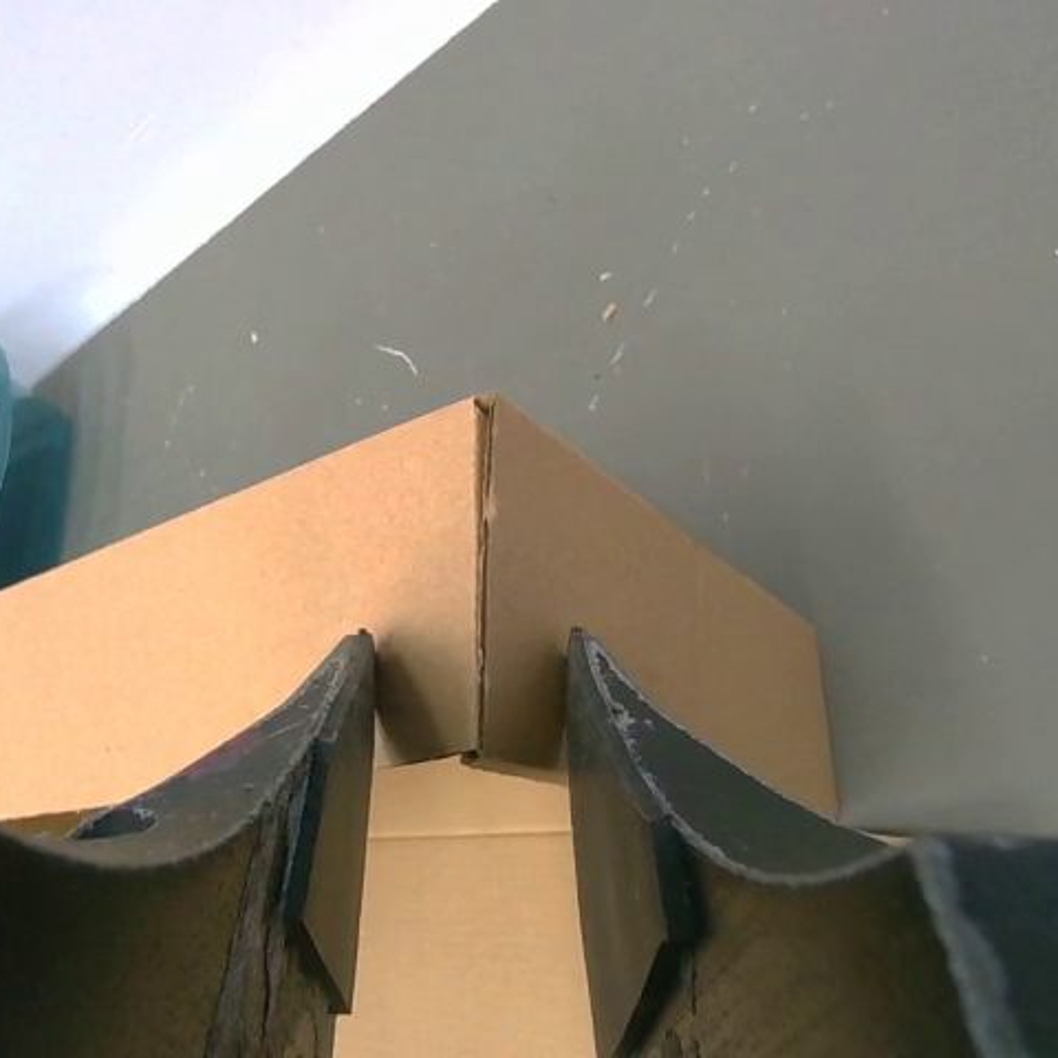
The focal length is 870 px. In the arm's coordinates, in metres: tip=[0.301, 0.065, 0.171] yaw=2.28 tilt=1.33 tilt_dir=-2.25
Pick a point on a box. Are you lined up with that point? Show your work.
Box: pixel (463, 538)
Going straight down, the gripper lands at: (478, 653)
Gap right in the picture ≈ 0.009 m
Gap up in the picture ≈ 0.013 m
Picture right, in the arm's axes = (cos(yaw), sin(yaw)) = (cos(2.28), sin(2.28)) = (-0.651, 0.759)
Picture up, in the arm's axes = (-sin(yaw), cos(yaw)) = (-0.759, -0.651)
Move = gap right · picture right + gap up · picture up = 0.009 · (-0.651, 0.759) + 0.013 · (-0.759, -0.651) = (-0.016, -0.002) m
New position = tip + move = (0.301, 0.065) + (-0.016, -0.002) = (0.285, 0.063) m
Distance to move = √((-0.016)² + (-0.002)²) = 0.016 m
Lined up (within 0.02 m)? 0.016 < 0.02, so yes
